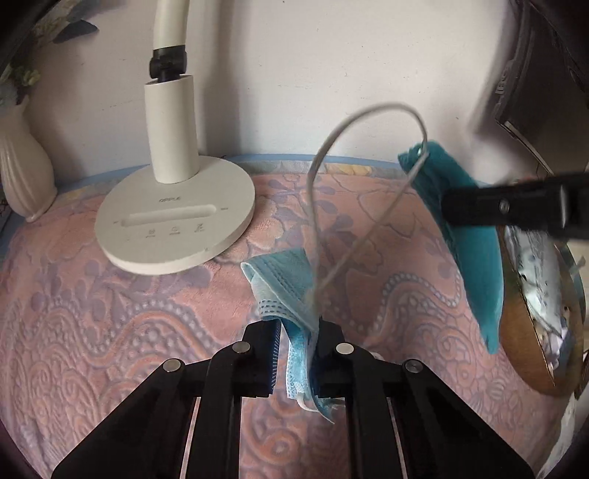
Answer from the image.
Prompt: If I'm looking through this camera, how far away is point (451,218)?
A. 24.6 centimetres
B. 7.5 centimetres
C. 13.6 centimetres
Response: B

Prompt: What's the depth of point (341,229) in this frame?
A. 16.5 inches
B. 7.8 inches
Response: B

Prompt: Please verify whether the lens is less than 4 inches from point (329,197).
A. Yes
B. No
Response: B

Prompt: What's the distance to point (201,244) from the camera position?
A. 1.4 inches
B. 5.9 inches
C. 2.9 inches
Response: B

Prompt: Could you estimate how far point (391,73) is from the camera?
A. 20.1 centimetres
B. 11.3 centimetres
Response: A

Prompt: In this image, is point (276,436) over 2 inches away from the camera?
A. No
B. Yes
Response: B

